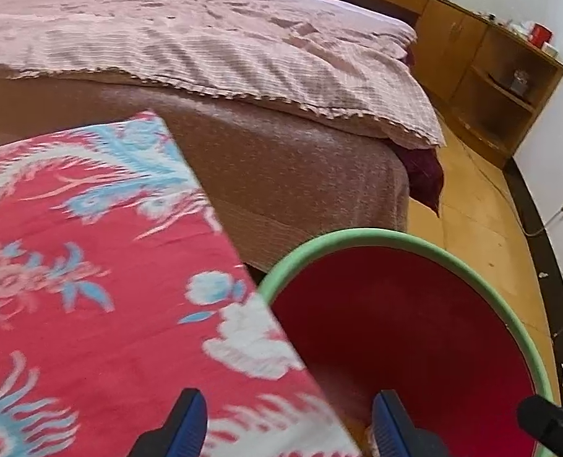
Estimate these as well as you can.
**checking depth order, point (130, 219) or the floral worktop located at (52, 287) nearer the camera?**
floral worktop located at (52, 287)

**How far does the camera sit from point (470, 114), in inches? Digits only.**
87.8

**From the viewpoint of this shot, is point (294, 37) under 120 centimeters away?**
yes

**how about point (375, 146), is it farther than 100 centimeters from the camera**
no

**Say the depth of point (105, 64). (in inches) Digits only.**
25.3

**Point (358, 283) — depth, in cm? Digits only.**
31.9

